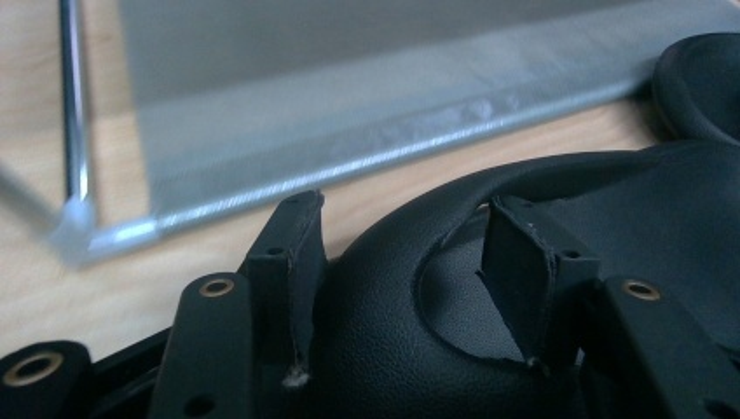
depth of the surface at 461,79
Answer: 22.1 cm
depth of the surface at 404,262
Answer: 9.5 cm
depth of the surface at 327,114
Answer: 19.8 cm
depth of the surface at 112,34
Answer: 21.7 cm
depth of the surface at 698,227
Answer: 17.1 cm
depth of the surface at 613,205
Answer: 17.2 cm
